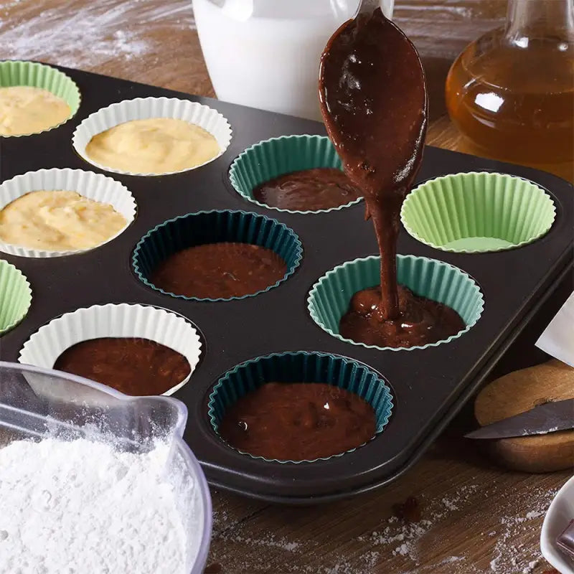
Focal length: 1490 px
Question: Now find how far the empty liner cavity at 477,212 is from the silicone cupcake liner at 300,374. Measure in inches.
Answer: Estimated: 5.6 inches.

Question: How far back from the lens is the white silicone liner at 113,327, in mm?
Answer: It's about 593 millimeters away.

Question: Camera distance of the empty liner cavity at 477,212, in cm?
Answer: Looks like 66.3 centimeters.

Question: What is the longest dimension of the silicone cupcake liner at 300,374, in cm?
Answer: Probably 6.5 centimeters.

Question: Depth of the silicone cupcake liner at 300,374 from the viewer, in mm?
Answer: Approximately 568 millimeters.

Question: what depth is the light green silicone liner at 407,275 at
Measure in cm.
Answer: 61.5 centimeters.

